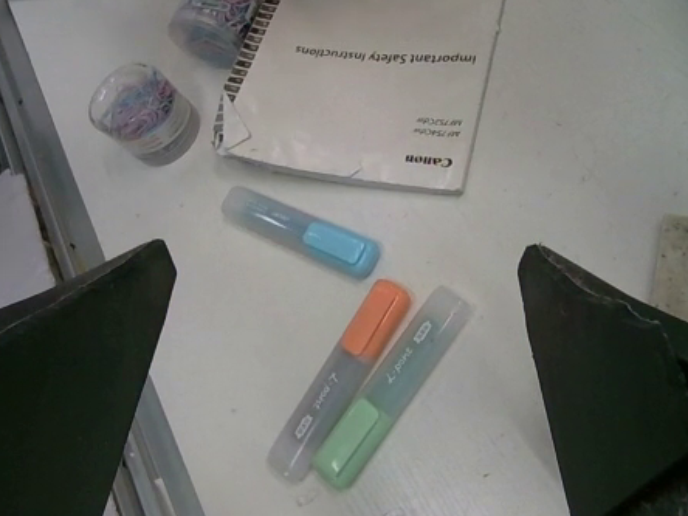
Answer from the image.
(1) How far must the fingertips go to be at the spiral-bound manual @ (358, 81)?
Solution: 28.6 cm
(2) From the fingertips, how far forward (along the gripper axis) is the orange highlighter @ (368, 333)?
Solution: 6.8 cm
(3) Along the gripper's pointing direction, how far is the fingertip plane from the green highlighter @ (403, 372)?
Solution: 4.7 cm
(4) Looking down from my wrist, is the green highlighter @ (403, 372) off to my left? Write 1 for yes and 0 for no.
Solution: 0
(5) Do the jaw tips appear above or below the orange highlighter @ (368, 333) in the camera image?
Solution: above
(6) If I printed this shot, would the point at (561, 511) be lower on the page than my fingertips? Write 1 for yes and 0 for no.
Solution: 1
